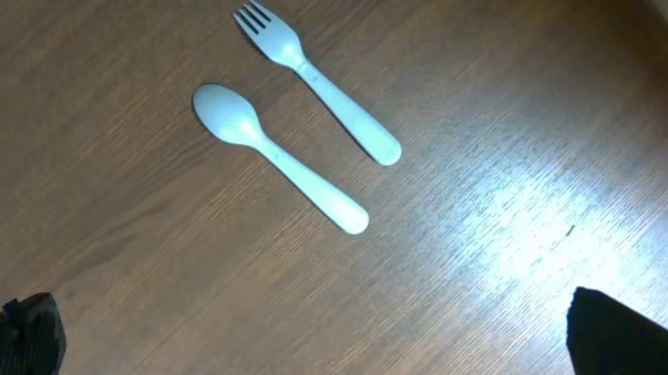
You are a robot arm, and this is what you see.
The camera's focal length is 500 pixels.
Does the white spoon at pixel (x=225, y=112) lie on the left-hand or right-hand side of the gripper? Compared with the jaws, the white spoon at pixel (x=225, y=112) is off to the left.
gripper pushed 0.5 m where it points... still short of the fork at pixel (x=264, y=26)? Nope.
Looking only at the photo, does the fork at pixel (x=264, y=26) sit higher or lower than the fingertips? The fork at pixel (x=264, y=26) is higher in the photo.
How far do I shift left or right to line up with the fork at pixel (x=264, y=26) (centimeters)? The arm's lateral step to align the jaws with the fork at pixel (x=264, y=26) is 2.9 cm left.
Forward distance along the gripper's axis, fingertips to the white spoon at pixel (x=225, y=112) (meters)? Looking down the gripper's axis, the fingertips are behind the white spoon at pixel (x=225, y=112) by 0.257 m.
